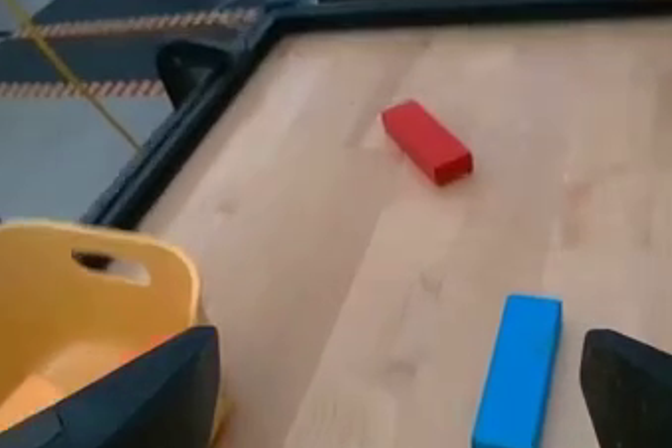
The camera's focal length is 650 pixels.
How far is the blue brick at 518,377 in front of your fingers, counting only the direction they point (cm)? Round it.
13 centimetres from the fingertips.

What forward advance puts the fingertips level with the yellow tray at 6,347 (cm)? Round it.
It's 19 centimetres.

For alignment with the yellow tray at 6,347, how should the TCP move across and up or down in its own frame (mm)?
Aligning the claw with the yellow tray at 6,347 in the gripper's own frame takes 181 millimetres to the left and 98 millimetres down.

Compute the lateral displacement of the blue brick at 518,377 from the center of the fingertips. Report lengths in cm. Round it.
Close to 6 centimetres to the right.

